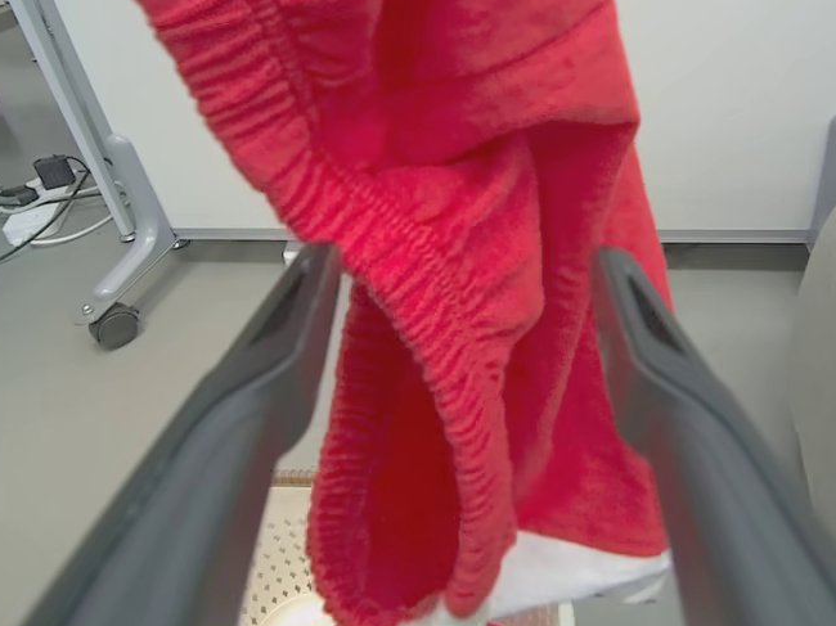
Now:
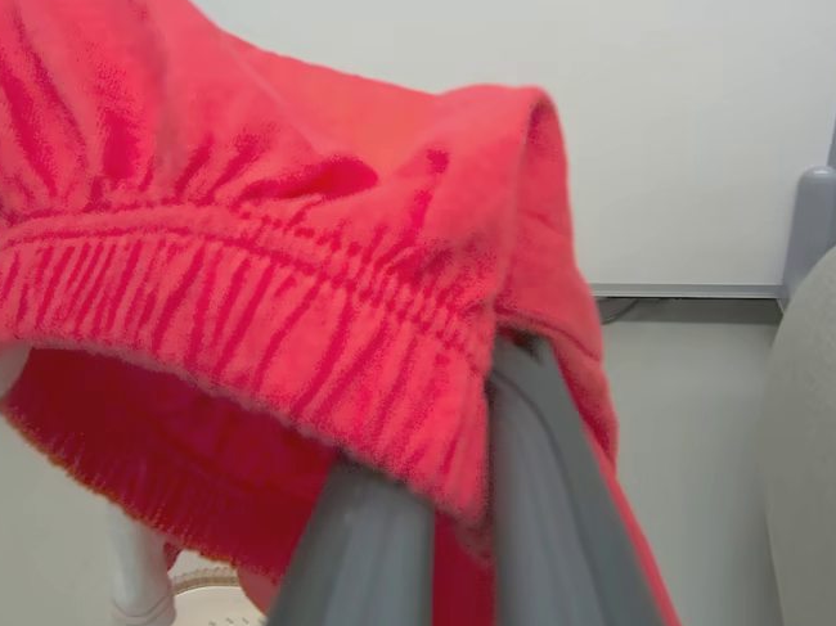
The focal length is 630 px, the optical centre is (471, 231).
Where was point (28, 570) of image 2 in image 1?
[89, 492]
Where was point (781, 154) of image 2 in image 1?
[812, 100]
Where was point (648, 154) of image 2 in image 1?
[682, 99]
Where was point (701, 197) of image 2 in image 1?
[733, 141]
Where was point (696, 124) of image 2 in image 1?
[729, 67]
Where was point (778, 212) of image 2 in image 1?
[809, 156]
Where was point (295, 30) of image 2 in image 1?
out of view
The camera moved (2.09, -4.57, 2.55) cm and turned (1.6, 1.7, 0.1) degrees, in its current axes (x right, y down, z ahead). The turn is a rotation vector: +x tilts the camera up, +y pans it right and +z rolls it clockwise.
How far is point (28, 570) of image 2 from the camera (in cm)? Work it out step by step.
In image 1: (89, 492)
Lens distortion: too large to triangulate
Estimated depth ≈ 64.1 cm
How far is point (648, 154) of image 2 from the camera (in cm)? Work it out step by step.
In image 1: (682, 99)
Lens distortion: small
Without the rotation = (682, 99) rotated by (-1.6, -1.7, -0.1) degrees = (660, 118)
Disparity in y = 118 - 154 = -36 px
Pixels from centre = 118 - 231 = -113 px
Depth = (focal length · move down - pixels from centre · move ahead) / disparity = (630 · (-4.57) - (-113) · 2.55) / (-36) = (-2879.1 - (-288.15)) / (-36) = -2590.95 / (-36) = 72.0 cm
